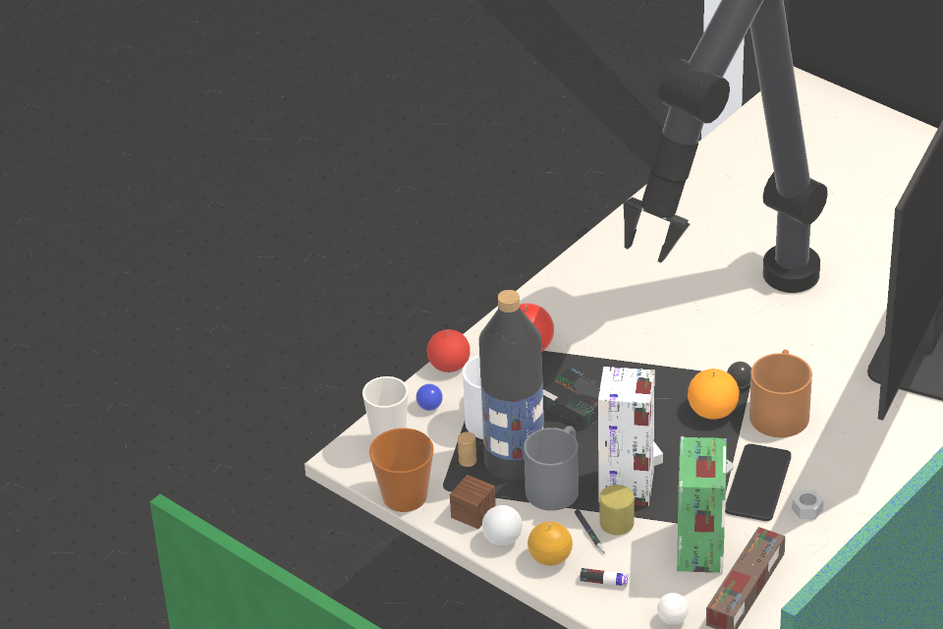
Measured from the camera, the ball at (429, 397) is 408 cm away.
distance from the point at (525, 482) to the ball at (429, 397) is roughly 22 cm
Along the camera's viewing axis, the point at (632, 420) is 383 cm out.
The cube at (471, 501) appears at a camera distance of 390 cm.
